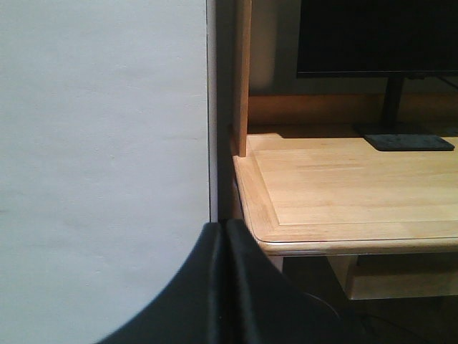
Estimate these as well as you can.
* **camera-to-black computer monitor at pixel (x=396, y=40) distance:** 77.2 cm
